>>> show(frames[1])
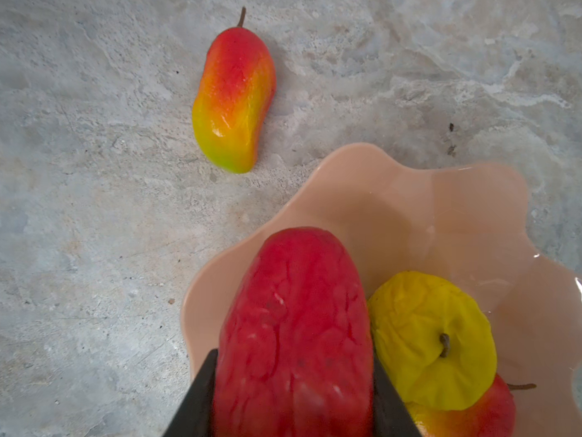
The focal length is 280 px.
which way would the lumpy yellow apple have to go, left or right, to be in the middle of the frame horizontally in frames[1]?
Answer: left
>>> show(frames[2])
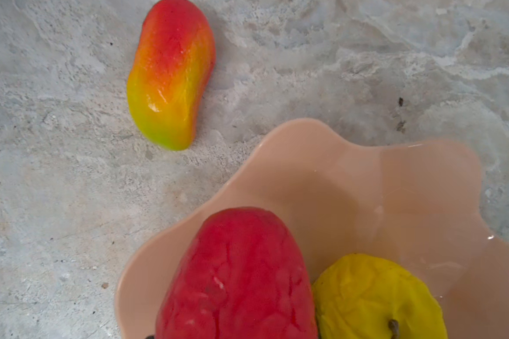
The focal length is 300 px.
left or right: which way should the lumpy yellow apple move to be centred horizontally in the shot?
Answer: left
